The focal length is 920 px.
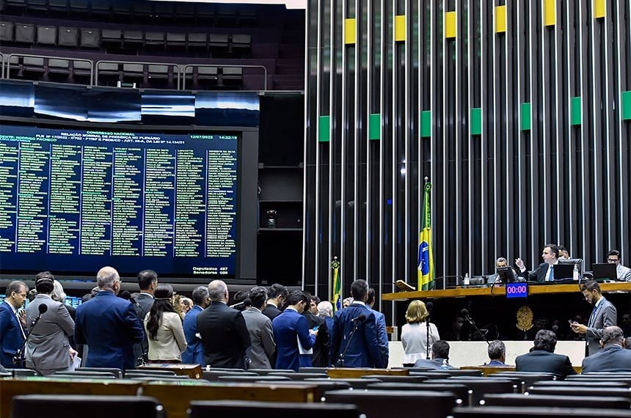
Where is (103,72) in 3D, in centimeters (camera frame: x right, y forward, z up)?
(-431, 1869, 276)

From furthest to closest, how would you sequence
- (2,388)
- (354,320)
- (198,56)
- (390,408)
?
1. (198,56)
2. (354,320)
3. (2,388)
4. (390,408)

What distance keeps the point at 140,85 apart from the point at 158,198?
3.08 meters

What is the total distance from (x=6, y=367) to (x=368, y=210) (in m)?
10.9

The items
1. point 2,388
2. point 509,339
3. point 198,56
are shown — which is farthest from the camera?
point 198,56

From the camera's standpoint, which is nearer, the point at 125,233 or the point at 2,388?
the point at 2,388

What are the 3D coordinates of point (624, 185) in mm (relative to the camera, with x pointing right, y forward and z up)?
(5159, 15383, 399)

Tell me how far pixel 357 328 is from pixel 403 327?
144 centimetres

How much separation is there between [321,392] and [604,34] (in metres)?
14.0

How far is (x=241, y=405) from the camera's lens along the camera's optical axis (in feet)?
7.41

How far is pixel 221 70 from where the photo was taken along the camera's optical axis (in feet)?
62.7

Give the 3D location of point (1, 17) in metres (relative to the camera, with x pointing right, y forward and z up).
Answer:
(-6.58, 19.31, 4.03)

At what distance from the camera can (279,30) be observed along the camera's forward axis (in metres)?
20.5

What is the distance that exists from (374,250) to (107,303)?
37.4ft

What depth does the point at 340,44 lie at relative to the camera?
18.3 meters

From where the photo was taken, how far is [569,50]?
640 inches

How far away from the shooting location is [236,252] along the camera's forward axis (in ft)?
56.7

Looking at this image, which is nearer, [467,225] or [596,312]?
[596,312]

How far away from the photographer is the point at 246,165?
1764 centimetres

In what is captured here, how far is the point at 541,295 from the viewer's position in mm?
10539

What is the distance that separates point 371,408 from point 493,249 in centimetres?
1395

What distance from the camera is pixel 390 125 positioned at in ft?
57.8
